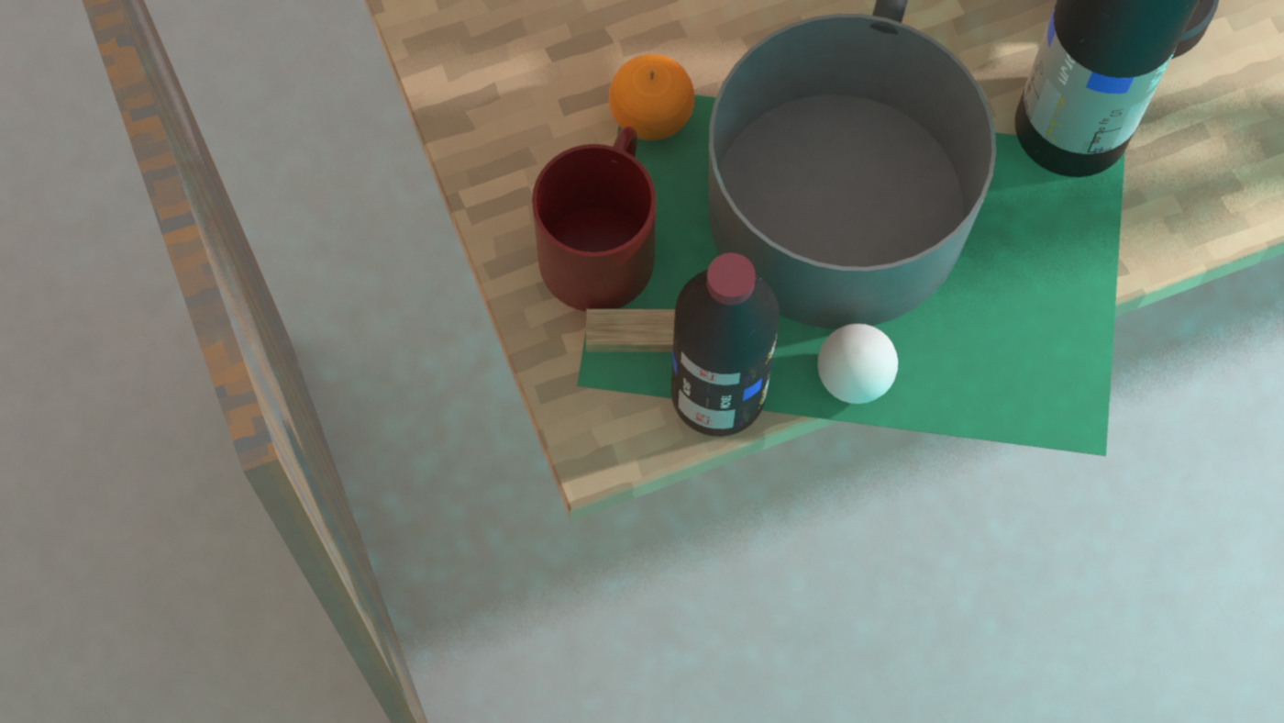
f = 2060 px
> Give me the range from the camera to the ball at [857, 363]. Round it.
~5 feet
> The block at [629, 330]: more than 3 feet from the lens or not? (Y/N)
Y
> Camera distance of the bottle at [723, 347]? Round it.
~4 feet
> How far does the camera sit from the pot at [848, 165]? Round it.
~5 feet
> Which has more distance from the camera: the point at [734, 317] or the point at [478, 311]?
the point at [478, 311]
